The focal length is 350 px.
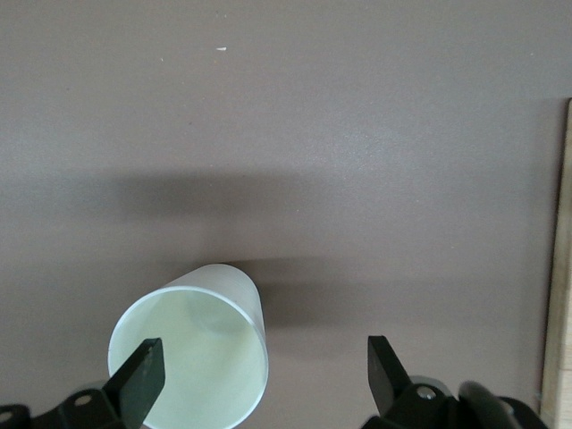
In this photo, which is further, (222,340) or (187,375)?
(222,340)

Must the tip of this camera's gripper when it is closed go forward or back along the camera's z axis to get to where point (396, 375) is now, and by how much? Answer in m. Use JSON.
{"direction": "back", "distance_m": 0.048}

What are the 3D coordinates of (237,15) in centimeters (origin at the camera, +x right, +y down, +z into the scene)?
(-3.2, -12.7, 21.8)

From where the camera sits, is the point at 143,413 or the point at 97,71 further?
the point at 97,71

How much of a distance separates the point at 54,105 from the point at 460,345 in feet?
1.053

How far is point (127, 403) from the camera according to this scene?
0.116 meters

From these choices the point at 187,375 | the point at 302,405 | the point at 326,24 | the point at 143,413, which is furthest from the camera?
the point at 302,405

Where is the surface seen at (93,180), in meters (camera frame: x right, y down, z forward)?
(-0.130, -0.024, 0.229)

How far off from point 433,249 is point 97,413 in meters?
0.209

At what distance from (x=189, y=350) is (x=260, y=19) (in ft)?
0.699

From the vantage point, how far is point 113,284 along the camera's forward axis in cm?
23.8

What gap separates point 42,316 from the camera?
0.788 feet

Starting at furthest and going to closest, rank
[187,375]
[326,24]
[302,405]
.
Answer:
[302,405] > [326,24] > [187,375]

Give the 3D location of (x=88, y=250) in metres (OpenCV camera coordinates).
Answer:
(-0.137, 0.024, 0.235)

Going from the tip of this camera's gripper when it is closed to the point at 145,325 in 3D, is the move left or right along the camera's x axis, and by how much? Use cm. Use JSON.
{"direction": "left", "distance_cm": 6.6}

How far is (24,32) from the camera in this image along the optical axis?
218 millimetres

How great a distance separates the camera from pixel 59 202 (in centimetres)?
23.1

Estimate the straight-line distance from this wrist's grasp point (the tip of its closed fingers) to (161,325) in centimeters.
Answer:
7.6

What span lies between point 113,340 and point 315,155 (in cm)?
15.6

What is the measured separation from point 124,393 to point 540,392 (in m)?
0.280

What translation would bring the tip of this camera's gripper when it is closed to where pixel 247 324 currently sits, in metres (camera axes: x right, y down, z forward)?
(-0.018, 0.016, 0.077)

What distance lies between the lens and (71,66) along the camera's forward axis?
8.69 inches

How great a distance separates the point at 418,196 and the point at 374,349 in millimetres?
128

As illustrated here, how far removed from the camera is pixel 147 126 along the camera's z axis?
225 millimetres

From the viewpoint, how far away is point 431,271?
23.7cm

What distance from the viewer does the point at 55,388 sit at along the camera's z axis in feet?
0.808

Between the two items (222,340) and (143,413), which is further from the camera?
(222,340)
